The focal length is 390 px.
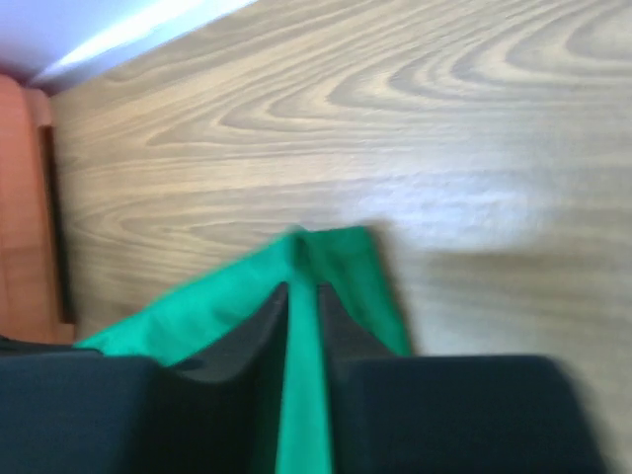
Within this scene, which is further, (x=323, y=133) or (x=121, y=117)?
(x=121, y=117)

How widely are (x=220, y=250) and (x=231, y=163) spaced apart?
6.2 centimetres

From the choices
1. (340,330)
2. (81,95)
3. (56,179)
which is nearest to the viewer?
(340,330)

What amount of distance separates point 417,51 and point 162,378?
17.2 cm

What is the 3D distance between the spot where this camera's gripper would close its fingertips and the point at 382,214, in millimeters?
63

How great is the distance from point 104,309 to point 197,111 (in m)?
0.266

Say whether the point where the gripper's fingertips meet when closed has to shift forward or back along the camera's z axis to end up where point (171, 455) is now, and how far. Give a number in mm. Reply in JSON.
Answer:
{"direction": "back", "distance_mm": 107}

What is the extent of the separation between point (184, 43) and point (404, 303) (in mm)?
234

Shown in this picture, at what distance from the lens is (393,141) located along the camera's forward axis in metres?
0.181

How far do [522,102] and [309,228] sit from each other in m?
0.120

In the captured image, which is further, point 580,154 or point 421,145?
point 421,145

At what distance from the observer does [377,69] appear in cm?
18.2

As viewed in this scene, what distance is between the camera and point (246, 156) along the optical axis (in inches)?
9.66

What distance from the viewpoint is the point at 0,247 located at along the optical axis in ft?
1.320

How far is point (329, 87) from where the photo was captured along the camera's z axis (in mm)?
200

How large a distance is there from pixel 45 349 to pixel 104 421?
33.5cm

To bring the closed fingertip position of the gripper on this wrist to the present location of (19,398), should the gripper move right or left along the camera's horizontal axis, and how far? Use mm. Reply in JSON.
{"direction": "left", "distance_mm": 19}

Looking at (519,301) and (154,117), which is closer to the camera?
(519,301)

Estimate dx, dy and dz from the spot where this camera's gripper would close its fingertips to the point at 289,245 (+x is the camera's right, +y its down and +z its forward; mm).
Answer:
(-9, -16, 60)

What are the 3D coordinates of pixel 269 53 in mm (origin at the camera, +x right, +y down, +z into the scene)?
(-29, -107, 223)

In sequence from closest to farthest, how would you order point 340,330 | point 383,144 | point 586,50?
point 340,330
point 586,50
point 383,144

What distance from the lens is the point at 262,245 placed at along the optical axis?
24.6 cm

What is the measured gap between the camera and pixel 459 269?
169mm

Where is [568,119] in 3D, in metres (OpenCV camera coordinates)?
(0.089, -0.043, 0.137)

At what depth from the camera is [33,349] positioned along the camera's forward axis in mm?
292

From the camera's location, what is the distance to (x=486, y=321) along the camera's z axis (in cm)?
16.4

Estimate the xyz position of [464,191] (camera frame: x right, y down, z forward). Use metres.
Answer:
(0.062, -0.020, 0.163)
